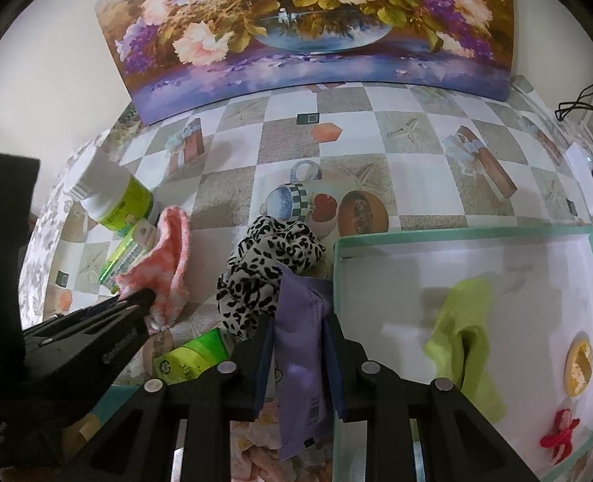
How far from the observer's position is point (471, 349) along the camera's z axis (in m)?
0.09

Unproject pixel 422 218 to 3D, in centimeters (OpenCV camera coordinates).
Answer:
(10.0, -1.9, 17.6)

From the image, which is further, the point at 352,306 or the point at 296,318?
the point at 352,306

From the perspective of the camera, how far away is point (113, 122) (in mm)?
391

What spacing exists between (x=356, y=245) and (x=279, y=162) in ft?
0.39

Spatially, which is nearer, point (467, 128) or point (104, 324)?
point (104, 324)

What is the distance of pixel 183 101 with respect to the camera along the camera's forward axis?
0.994 feet

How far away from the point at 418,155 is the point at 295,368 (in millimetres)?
207

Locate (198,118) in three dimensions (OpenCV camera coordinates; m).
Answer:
(-0.138, -0.178, 0.299)

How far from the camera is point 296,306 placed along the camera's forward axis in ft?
0.40

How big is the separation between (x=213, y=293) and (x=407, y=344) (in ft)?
0.48

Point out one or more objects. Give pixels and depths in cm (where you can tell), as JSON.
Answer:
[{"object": "pink cloth", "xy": [169, 263], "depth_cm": 17.4}, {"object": "red bow", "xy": [562, 434]}, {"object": "lime cloth", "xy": [466, 335], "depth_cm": 9.0}, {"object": "soft purple packet", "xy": [301, 359], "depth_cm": 11.5}, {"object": "flower painting", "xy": [303, 36]}, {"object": "yellow disc", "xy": [580, 369]}]

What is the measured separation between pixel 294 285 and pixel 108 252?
0.24m

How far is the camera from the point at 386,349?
0.14m

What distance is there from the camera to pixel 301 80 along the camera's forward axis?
27.9cm

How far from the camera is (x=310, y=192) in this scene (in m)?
0.20

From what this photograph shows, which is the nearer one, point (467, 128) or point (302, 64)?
point (467, 128)

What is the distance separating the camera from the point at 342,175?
206 mm
